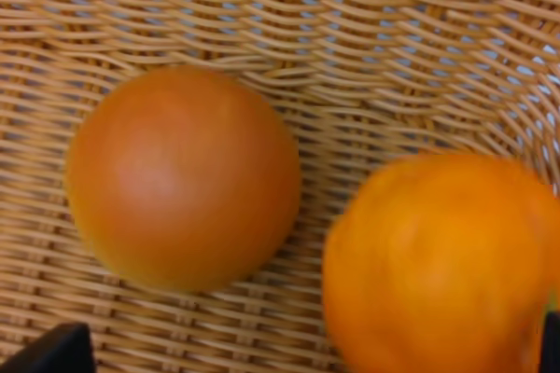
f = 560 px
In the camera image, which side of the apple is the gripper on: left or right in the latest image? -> Right.
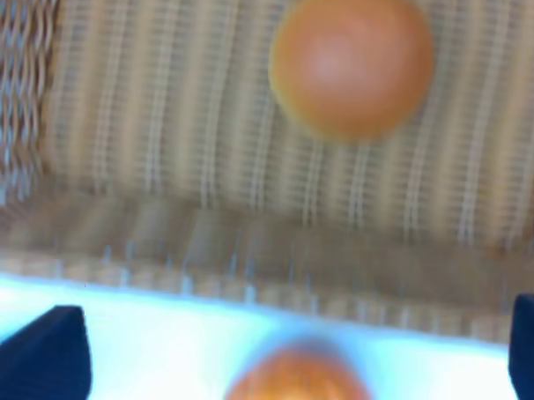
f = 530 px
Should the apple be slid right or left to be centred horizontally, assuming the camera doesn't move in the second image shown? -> Left.
